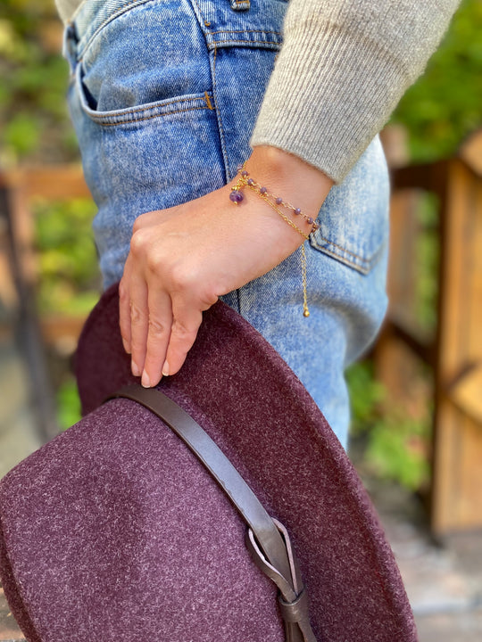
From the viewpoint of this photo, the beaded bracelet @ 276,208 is 59.3 cm away.
